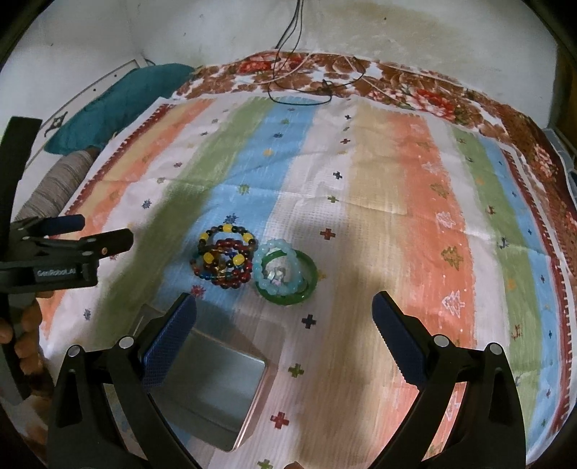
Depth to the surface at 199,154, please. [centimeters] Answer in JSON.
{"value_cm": 42.1}
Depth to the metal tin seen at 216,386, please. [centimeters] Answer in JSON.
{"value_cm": 14.3}
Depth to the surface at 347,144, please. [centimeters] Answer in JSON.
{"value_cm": 39.8}
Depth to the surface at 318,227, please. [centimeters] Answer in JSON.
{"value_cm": 29.5}
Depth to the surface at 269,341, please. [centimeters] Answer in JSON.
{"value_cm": 22.0}
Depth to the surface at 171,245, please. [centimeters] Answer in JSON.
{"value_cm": 29.7}
